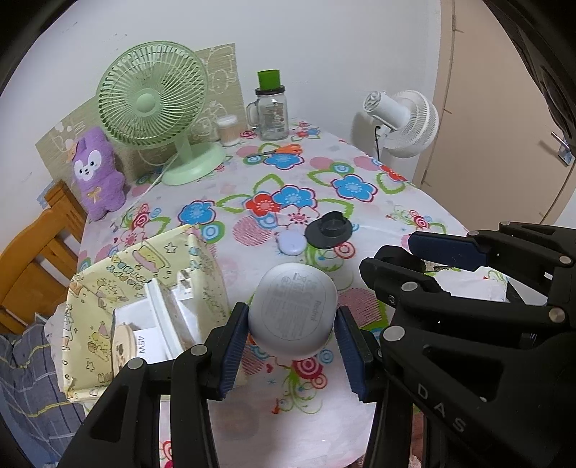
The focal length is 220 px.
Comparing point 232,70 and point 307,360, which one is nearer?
point 307,360

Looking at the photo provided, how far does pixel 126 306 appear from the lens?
0.809 ft

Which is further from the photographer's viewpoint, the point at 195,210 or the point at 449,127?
the point at 449,127

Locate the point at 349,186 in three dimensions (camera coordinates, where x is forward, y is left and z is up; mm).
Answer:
(381, -107, 119)

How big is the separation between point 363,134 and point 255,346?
3.062 feet

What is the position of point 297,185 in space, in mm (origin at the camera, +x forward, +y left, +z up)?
(389, -13, 120)

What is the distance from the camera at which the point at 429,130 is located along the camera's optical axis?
55.3cm

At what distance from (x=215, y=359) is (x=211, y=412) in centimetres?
18.1

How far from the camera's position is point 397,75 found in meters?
0.65

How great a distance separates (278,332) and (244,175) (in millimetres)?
387

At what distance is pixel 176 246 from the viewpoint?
0.22m

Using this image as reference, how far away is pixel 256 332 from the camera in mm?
102

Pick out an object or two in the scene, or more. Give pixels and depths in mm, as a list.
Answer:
- grey case (293, 317): 105 mm
- table (360, 425): 166 mm

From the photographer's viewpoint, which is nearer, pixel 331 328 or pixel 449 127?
pixel 331 328

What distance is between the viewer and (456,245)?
0.10 meters

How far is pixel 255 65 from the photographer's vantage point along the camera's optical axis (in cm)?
44.7

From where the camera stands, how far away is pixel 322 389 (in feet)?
0.64

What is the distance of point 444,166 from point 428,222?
3.439 feet
